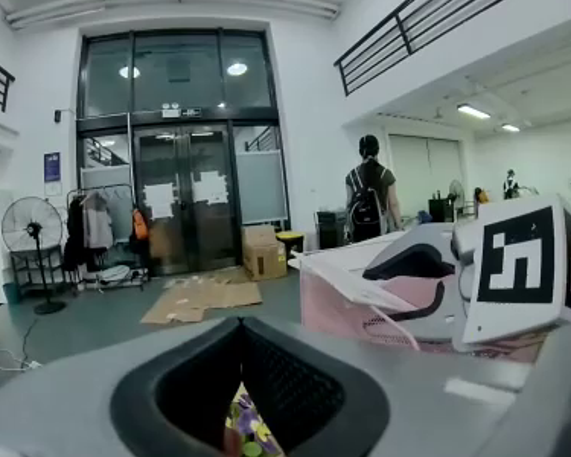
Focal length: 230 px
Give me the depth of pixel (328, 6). 3.45 metres
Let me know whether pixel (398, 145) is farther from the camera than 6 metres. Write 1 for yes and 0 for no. 0
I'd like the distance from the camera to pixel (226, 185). 3.76 metres
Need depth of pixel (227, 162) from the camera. 3.72 metres
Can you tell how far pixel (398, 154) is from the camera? 4.88 metres
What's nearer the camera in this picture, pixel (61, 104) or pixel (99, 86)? pixel (61, 104)
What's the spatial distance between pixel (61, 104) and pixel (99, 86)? 0.77 metres
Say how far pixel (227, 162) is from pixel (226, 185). 0.40 metres
